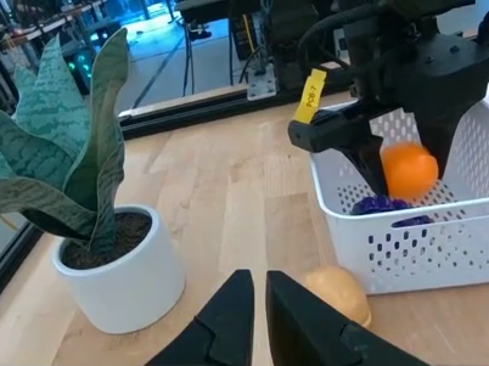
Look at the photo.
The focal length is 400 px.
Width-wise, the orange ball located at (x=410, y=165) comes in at 4 centimetres.
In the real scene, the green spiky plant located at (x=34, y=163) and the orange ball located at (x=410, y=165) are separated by 30 centimetres, point to point.
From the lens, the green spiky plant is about 28 centimetres away.
